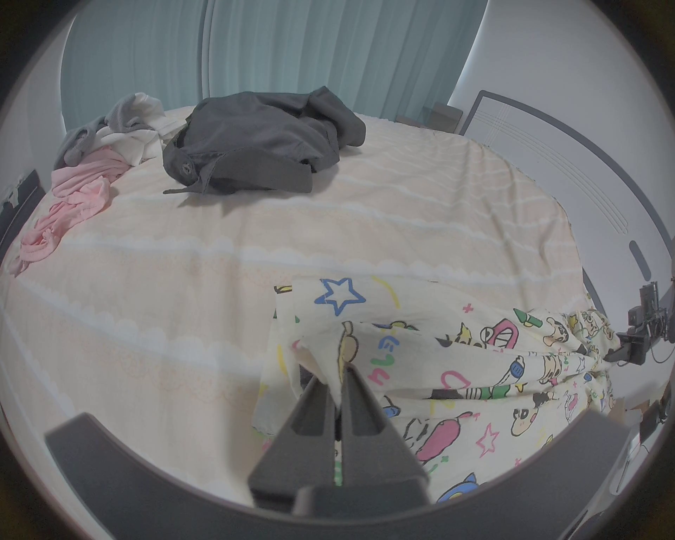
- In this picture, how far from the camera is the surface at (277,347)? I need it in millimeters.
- 96 mm
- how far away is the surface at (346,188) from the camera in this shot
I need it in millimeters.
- 214 mm
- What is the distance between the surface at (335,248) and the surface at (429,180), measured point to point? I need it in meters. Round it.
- 0.28 m
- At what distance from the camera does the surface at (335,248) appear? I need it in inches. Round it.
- 6 in
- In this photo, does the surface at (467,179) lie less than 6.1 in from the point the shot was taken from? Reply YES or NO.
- NO
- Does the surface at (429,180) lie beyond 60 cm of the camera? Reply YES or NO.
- NO
